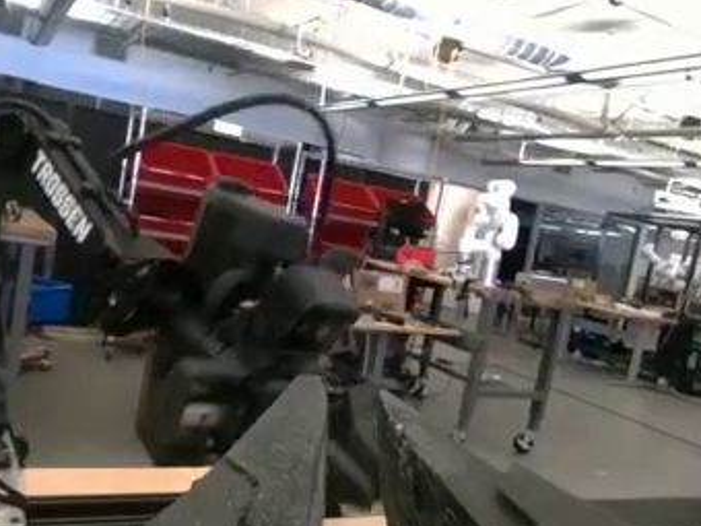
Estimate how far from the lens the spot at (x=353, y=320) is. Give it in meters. 0.42m
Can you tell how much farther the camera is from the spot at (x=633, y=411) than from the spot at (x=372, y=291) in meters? 1.39m
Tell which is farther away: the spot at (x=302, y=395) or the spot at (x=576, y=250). the spot at (x=576, y=250)
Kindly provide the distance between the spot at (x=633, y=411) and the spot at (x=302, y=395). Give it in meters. 5.61m
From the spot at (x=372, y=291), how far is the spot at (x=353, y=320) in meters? 3.38m
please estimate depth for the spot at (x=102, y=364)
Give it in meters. 3.90m
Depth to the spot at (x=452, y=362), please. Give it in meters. 4.24m
